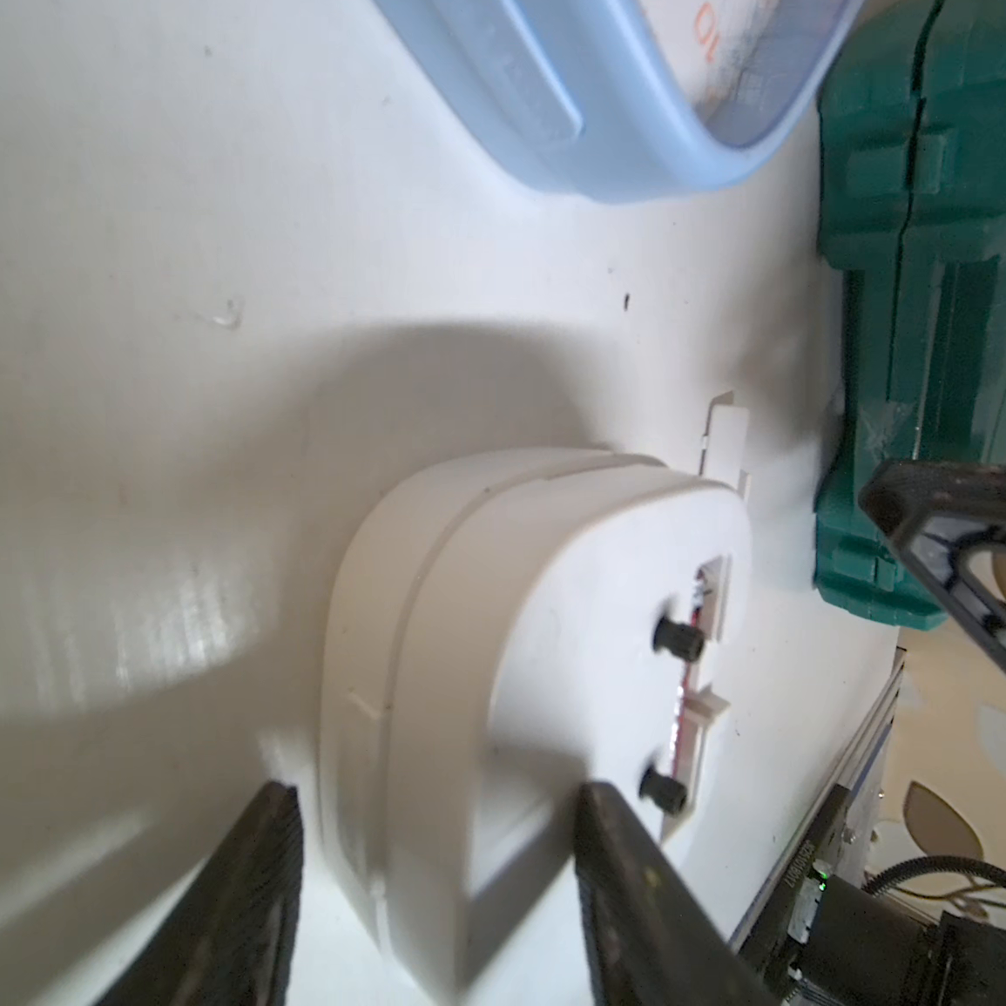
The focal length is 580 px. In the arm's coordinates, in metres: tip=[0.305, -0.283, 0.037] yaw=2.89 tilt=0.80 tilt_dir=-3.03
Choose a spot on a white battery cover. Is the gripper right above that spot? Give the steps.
White battery cover: pixel (727, 442)
Spot straight below the gripper: (438, 813)
Gap right in the picture ≈ 0.147 m
Gap up in the picture ≈ 0.041 m
Picture right, in the arm's axes = (cos(yaw), sin(yaw)) = (cos(2.89), sin(2.89)) = (-0.969, 0.249)
Picture up, in the arm's axes = (-sin(yaw), cos(yaw)) = (-0.249, -0.969)
Move = gap right × picture right + gap up × picture up = 0.147 × (-0.969, 0.249) + 0.041 × (-0.249, -0.969) = (-0.153, -0.003) m
Target = tip + move = (0.305, -0.283) + (-0.153, -0.003) = (0.152, -0.286) m
Distance to move = √((-0.153)² + (-0.003)²) = 0.153 m
Lined up (within 0.02 m)? 0.153 ≥ 0.02, so no
